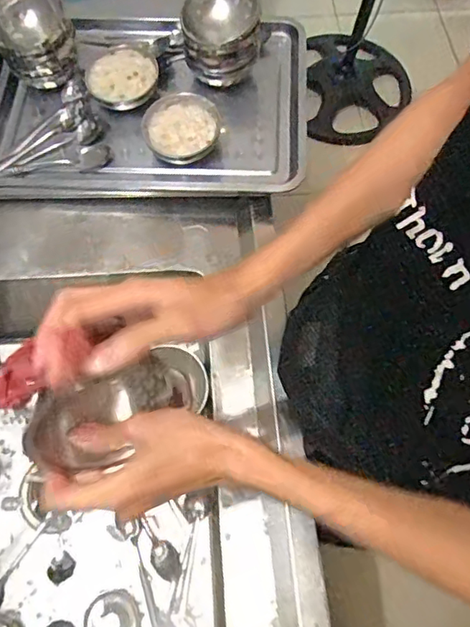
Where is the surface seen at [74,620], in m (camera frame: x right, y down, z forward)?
(-0.236, 0.434, 0.843)

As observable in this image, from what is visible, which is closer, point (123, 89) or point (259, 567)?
point (259, 567)

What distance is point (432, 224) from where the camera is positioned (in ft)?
1.34

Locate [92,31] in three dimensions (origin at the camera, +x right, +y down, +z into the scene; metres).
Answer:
(-0.235, -0.467, 0.796)

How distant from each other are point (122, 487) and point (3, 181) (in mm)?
532

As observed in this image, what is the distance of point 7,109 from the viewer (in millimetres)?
766

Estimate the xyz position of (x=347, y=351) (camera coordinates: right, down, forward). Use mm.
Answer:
(112, 33, 557)

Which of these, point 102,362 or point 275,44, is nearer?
point 102,362

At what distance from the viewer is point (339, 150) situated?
175.0 centimetres

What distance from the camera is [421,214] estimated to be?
0.41 meters

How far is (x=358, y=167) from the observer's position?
0.42 metres

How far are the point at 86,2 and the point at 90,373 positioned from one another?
883 mm

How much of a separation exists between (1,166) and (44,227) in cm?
12.4

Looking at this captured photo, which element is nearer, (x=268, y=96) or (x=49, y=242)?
(x=49, y=242)

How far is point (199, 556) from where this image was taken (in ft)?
2.87

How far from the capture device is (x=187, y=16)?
0.70 metres

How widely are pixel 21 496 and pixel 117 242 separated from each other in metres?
0.45

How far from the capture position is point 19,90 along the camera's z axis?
0.76 m

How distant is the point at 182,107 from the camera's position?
72.4cm

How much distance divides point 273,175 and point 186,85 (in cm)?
21.9

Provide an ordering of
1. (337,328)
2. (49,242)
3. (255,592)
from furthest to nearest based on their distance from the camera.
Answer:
(49,242), (255,592), (337,328)

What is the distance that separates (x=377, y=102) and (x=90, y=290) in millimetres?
1785

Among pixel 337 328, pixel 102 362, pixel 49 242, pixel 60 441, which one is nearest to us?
pixel 102 362
